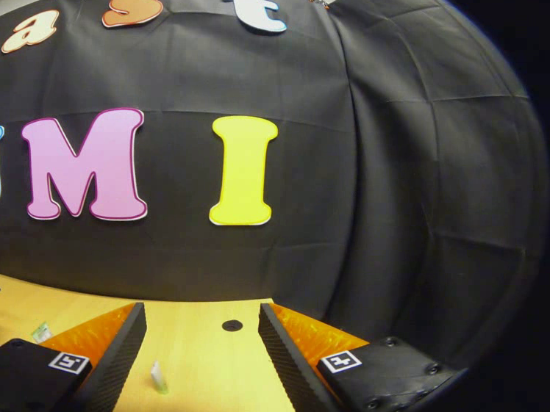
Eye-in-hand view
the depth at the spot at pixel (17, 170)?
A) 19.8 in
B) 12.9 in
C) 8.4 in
B
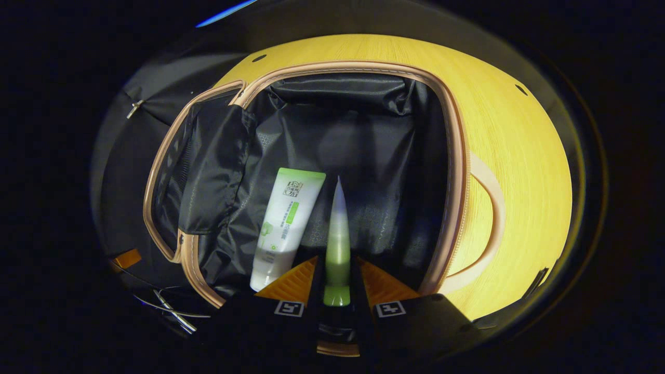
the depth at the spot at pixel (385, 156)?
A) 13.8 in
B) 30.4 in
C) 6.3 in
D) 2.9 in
C
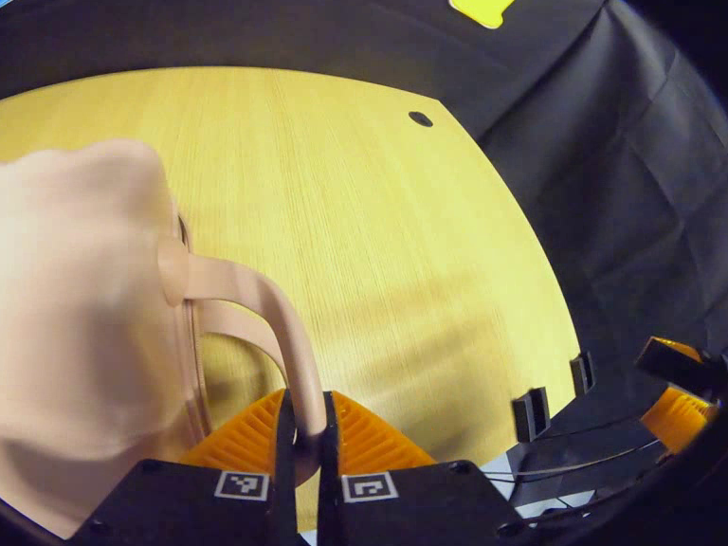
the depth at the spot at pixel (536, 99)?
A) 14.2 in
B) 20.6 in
B
